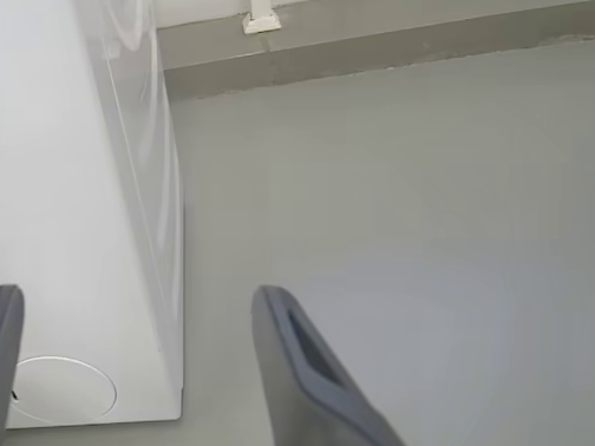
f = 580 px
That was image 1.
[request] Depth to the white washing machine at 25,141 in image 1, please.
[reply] 0.334 metres.
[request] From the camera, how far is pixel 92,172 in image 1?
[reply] 0.356 metres.
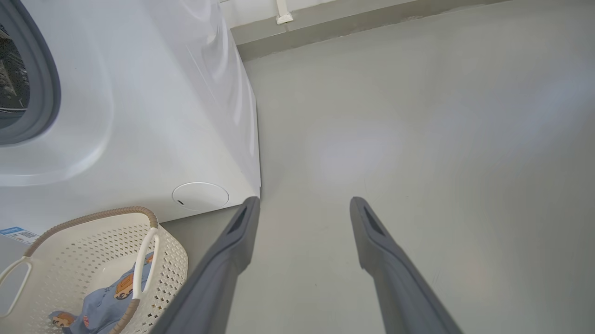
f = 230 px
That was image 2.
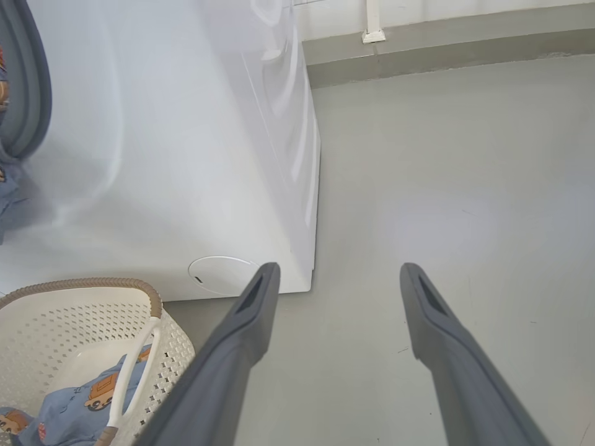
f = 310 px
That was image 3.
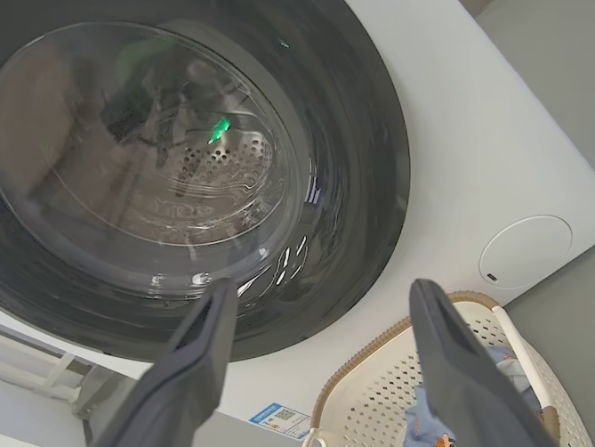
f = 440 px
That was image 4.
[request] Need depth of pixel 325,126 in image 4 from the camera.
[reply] 0.351 metres.
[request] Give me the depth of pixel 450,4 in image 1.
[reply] 1.155 metres.
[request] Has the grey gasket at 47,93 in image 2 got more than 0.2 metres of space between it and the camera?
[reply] Yes.
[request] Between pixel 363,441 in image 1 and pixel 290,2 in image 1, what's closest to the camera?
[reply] Pixel 363,441 in image 1.
